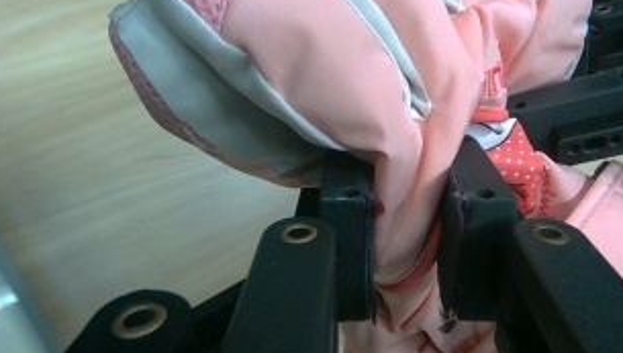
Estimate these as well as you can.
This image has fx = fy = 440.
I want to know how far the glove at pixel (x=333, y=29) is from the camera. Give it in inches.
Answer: It's 2.9 in away.
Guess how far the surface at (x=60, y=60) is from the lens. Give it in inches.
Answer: It's 12.0 in away.
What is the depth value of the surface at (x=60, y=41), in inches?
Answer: It's about 12.2 in away.
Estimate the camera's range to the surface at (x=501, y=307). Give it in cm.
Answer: Its depth is about 7.5 cm.
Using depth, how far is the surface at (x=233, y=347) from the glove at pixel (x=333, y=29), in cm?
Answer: The distance is about 5.1 cm.
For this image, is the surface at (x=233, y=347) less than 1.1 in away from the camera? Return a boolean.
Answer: False
